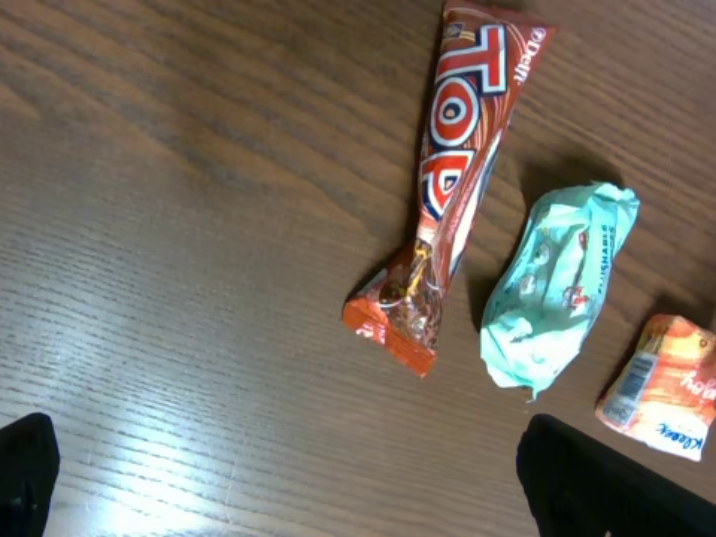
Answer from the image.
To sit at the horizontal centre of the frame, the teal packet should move left.
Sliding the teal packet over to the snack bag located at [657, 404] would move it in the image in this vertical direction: down.
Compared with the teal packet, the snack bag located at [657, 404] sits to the right in the photo.
